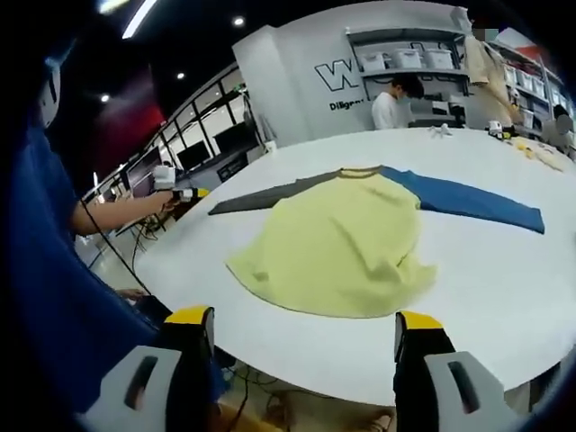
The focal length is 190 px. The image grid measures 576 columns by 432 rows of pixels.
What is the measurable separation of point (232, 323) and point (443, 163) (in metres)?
0.64

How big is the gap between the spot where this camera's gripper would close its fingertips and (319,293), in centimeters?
11.5

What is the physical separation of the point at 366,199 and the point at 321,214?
0.10 metres

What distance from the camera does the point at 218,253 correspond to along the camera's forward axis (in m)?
0.40

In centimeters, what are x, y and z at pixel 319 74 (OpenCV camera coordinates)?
(31.6, -216.0, 208.3)

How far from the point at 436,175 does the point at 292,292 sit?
1.430ft

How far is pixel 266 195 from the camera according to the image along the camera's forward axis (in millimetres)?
577

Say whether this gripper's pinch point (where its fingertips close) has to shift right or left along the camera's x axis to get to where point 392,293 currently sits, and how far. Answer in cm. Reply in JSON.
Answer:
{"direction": "right", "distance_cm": 9.6}

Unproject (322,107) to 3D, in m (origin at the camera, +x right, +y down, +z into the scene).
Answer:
(0.366, -1.735, 2.410)

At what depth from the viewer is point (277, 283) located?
26.5cm

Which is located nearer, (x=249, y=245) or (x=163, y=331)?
(x=163, y=331)

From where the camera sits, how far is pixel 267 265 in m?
0.30

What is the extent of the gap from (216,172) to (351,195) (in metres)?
2.26

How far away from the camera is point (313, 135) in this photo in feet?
8.86

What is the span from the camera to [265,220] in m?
0.45

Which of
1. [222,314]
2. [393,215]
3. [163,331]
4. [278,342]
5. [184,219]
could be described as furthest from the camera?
[184,219]

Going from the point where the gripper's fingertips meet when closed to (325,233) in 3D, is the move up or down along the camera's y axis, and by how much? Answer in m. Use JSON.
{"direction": "up", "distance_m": 0.040}

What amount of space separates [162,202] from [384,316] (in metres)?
0.61

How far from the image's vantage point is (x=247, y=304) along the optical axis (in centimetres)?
26.1

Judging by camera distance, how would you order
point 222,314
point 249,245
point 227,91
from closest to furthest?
point 222,314, point 249,245, point 227,91

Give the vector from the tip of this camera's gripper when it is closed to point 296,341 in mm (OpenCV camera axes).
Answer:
(-13, 80, 65)

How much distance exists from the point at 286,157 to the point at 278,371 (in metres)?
0.94

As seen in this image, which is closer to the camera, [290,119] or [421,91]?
[421,91]

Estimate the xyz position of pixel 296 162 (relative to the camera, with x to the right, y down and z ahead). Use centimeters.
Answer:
(-0.5, -27.8, 81.3)

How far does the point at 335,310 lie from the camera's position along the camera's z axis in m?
0.21

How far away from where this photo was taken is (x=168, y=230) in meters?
0.68
